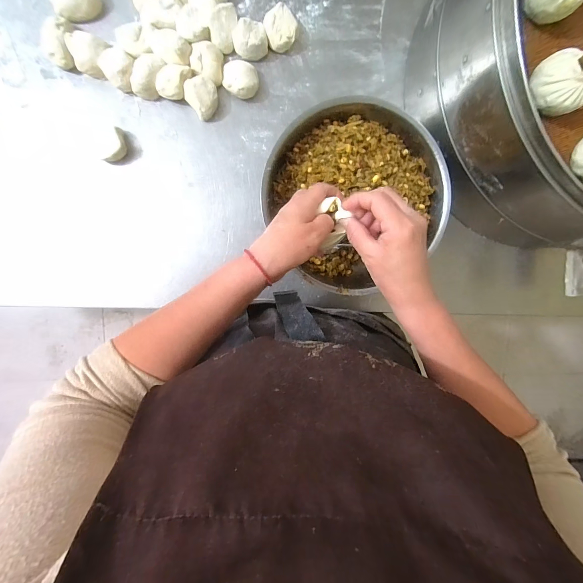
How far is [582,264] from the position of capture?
480mm

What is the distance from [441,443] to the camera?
18.4 cm

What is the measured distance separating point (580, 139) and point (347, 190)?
255 mm

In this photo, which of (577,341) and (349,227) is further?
(577,341)

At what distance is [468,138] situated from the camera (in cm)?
37.4

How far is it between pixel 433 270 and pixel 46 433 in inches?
23.09

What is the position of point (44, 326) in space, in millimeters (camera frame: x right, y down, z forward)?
(-975, 140, 1200)

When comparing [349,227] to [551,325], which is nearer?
[349,227]

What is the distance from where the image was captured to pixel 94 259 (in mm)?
553

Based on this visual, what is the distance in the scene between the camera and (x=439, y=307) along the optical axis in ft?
0.996

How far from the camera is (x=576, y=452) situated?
1.501 meters

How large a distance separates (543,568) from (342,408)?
11.3 centimetres

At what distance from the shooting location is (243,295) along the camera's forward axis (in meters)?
0.300

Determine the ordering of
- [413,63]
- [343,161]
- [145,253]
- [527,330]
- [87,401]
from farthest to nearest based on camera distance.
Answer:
[527,330] > [145,253] > [413,63] > [343,161] > [87,401]

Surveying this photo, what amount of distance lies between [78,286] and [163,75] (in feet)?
1.240

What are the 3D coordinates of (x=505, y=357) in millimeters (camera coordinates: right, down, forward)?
(981, 303, 1393)

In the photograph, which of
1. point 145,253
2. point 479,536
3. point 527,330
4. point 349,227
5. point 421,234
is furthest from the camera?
point 527,330

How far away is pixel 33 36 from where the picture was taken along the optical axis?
16.81 inches

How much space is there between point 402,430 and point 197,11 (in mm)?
551

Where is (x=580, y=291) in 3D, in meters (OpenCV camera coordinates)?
(0.461, 0.000, 0.485)

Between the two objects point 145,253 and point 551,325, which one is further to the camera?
point 551,325

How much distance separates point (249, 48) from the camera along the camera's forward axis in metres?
0.426

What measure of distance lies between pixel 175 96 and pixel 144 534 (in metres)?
0.496
